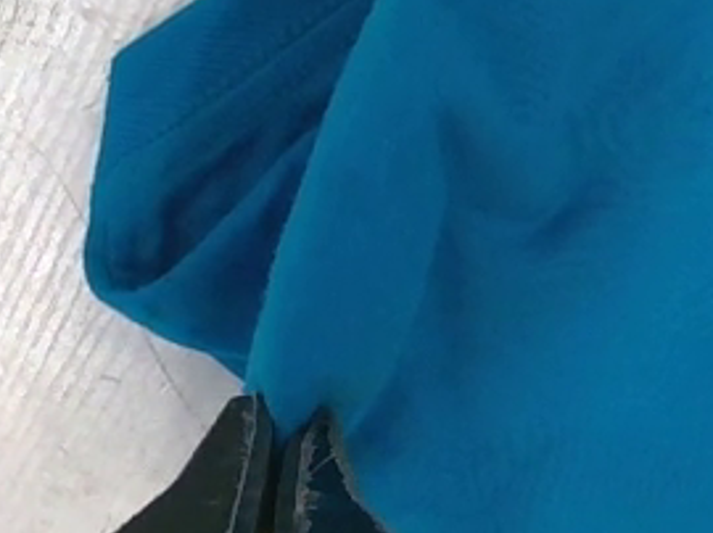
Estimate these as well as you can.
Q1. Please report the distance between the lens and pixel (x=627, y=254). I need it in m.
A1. 0.18m

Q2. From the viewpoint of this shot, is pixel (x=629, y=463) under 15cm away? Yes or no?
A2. No

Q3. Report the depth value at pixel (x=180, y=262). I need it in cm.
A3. 19cm

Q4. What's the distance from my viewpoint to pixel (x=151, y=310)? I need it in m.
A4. 0.19m

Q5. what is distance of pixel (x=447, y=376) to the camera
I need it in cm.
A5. 18cm

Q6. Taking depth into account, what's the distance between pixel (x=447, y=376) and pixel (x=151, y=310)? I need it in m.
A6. 0.06m

